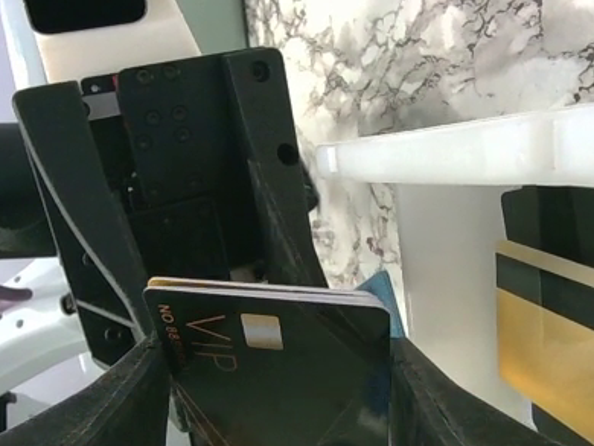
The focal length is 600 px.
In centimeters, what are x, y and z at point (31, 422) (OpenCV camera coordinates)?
(-4.1, 3.1, 9.0)

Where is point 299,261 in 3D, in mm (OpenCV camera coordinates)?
(1, 12, 191)

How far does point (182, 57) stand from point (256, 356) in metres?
0.135

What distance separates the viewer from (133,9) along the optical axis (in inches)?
8.76

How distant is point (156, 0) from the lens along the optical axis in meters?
0.229

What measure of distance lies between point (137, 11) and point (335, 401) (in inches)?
6.40

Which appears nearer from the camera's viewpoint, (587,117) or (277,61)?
(587,117)

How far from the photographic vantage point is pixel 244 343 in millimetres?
130

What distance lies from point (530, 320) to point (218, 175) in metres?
0.117

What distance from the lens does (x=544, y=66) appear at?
0.642 feet

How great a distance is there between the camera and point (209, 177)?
215mm

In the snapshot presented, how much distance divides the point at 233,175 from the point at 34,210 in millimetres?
122

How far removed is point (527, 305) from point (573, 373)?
0.026 m

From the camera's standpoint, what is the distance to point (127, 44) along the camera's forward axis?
0.221 m

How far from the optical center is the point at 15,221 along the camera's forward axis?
0.285 metres

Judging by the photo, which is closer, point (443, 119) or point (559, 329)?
point (559, 329)

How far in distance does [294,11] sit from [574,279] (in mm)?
334

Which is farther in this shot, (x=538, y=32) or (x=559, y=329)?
(x=538, y=32)

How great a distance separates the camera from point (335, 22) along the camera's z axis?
0.369m

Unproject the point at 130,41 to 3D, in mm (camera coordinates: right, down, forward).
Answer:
(-60, -65, 221)

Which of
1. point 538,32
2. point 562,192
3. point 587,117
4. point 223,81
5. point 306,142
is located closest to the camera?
point 587,117

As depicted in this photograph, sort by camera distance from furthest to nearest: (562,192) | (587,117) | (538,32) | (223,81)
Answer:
(223,81)
(538,32)
(562,192)
(587,117)

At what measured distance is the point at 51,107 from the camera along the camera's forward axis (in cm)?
19.4
